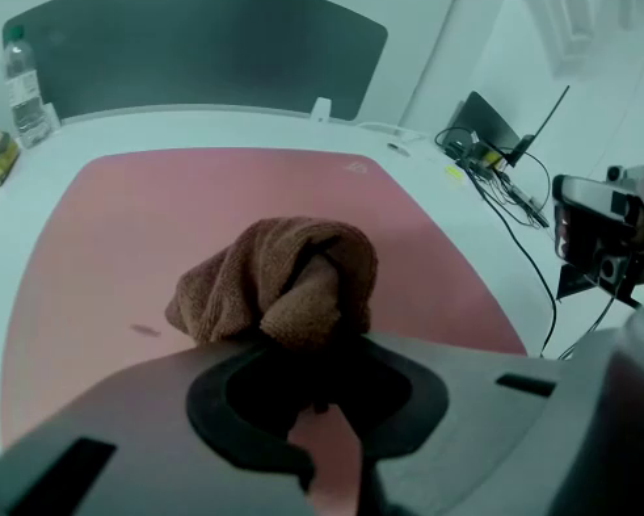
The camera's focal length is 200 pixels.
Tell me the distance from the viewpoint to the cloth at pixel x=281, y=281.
Around 8.5 cm
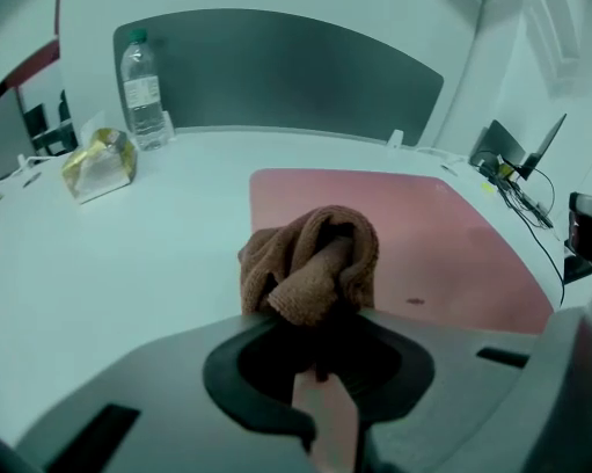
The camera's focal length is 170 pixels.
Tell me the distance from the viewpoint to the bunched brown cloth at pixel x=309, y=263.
Around 8.7 cm
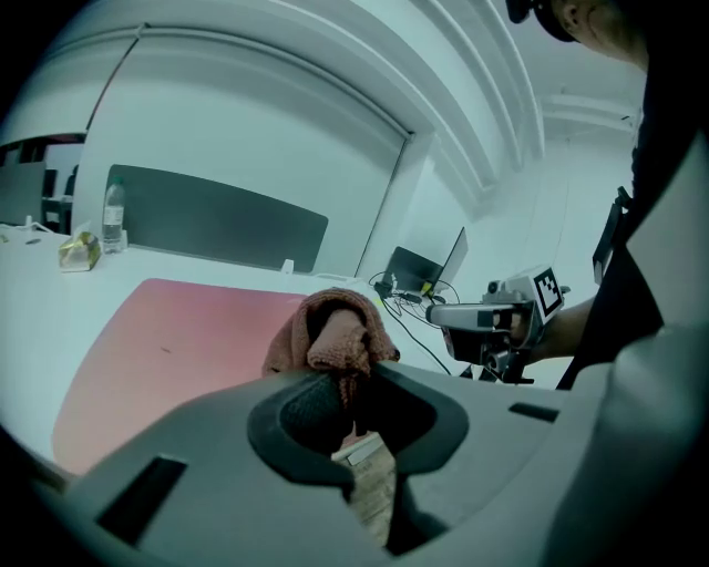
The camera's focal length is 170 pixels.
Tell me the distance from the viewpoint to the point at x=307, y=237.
Around 59.3 cm
